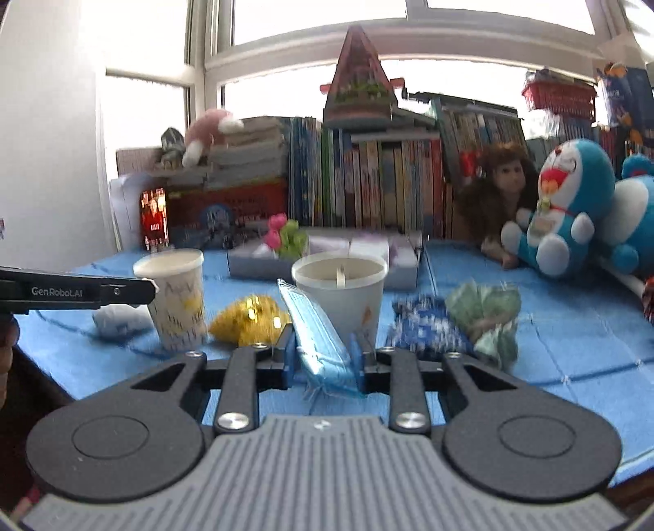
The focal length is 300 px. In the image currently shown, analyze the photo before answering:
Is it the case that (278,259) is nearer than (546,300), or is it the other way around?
(546,300)

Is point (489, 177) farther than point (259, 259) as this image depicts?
Yes

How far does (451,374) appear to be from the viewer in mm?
77

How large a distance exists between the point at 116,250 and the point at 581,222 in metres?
0.944

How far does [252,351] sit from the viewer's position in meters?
0.094

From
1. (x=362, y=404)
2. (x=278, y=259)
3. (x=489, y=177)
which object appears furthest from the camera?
(x=489, y=177)

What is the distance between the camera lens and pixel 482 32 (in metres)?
0.585

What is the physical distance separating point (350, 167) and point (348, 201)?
0.265 ft

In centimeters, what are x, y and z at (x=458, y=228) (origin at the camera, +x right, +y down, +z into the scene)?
(29.9, -7.3, 62.8)

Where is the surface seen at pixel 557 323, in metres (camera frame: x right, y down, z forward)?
(0.272, 0.072, 0.273)

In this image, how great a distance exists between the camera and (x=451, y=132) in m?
0.621

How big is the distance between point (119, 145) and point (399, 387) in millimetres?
871

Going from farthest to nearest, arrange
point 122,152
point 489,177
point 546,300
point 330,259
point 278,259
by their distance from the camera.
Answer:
point 122,152 > point 489,177 > point 278,259 > point 546,300 > point 330,259

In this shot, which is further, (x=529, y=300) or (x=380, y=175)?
(x=380, y=175)

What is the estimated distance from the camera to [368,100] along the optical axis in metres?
0.680

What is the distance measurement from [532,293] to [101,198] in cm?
88.1

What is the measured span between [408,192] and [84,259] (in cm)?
77.7

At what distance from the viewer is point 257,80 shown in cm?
87.6

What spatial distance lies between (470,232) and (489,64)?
55.4 centimetres

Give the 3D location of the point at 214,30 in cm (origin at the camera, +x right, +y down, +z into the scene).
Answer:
(-39.2, -82.7, 80.5)

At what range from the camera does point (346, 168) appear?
2.255ft

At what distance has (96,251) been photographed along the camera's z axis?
0.575 metres

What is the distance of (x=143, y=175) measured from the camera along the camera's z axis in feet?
2.307
